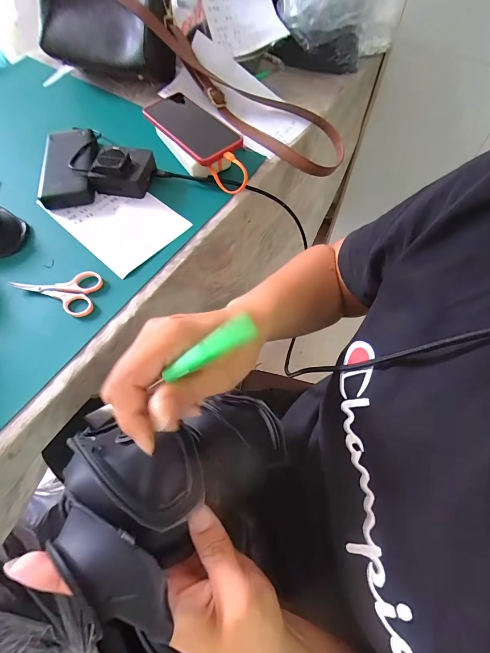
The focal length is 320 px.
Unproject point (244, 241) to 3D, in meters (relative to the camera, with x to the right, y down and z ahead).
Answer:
(-0.001, -0.148, 0.555)

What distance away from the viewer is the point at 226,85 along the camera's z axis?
0.557 metres

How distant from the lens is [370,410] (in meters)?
0.237

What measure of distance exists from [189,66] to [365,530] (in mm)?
699

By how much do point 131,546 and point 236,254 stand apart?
1.447 feet

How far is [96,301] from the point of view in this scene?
1.321 feet

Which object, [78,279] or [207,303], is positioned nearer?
[78,279]

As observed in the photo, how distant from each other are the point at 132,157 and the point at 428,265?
1.461ft

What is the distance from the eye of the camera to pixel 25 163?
0.532 metres

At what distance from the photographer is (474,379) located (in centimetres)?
18.5

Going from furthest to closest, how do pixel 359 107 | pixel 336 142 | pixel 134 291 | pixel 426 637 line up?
pixel 359 107 > pixel 336 142 > pixel 134 291 > pixel 426 637

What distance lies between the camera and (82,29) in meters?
0.565

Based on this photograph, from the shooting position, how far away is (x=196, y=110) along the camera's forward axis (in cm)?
50.2

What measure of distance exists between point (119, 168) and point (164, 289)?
189 millimetres

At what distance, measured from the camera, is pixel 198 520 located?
21.0 cm

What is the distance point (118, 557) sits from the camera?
17.2 centimetres

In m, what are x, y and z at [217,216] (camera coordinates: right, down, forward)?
(-0.039, -0.160, 0.466)

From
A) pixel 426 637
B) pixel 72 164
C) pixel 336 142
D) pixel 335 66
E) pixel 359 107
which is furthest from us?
pixel 359 107

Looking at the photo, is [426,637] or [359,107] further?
[359,107]

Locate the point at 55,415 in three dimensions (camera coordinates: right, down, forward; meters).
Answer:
(-0.215, 0.102, 0.363)

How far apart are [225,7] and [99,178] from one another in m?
0.445

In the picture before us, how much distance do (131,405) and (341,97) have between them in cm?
73.1

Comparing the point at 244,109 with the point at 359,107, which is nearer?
the point at 244,109
